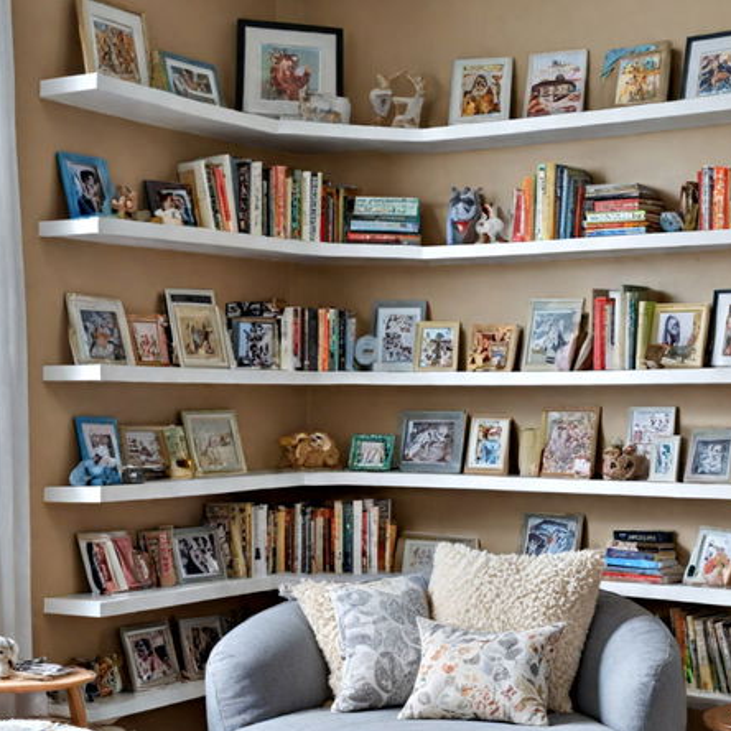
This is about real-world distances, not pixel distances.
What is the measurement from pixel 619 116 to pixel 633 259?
0.45 m

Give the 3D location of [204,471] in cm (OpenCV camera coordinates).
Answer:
(-52, 34, 451)

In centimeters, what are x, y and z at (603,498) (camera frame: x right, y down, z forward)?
(76, 42, 442)

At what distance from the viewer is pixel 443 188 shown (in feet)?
15.7

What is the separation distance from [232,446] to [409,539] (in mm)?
692

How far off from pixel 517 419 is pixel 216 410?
997 mm

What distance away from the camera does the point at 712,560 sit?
4.12 metres

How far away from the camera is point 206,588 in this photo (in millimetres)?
4265

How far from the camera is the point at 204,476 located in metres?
4.51

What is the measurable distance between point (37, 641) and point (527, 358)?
1.74 metres

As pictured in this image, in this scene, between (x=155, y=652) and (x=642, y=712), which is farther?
(x=155, y=652)

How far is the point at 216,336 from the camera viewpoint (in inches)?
180

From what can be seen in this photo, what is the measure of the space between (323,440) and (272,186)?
907 millimetres

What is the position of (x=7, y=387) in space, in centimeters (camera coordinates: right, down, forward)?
(-98, 6, 383)

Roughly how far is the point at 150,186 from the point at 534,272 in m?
1.26

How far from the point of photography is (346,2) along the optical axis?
199 inches

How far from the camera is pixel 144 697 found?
416 cm

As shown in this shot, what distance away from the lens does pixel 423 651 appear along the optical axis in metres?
3.70

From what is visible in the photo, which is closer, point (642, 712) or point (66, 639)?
point (642, 712)

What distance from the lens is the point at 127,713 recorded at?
4.06 meters

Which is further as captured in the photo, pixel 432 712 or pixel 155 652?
pixel 155 652
